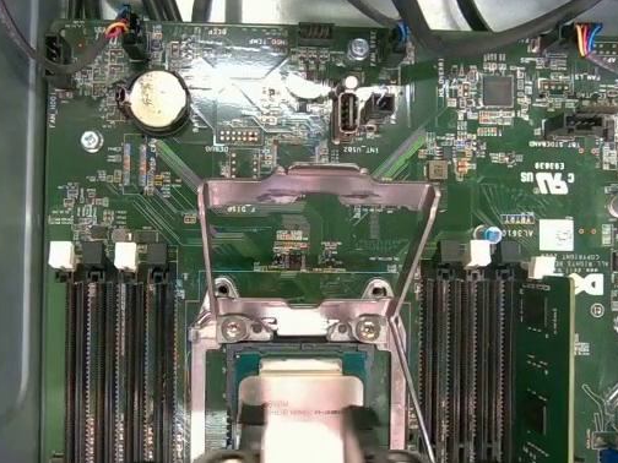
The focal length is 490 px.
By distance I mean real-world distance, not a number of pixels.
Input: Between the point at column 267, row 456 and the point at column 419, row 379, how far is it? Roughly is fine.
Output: 60 millimetres or so.
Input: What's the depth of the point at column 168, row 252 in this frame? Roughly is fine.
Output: The camera is 159 millimetres from the point at column 168, row 252.
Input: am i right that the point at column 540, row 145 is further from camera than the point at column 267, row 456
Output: Yep.
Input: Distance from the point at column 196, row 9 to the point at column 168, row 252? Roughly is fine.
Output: I get 97 millimetres.
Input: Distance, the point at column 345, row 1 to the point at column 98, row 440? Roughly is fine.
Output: Around 188 millimetres.
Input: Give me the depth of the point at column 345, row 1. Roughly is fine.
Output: It's 193 millimetres away.
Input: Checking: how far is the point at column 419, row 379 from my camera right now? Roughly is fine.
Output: Close to 176 millimetres.
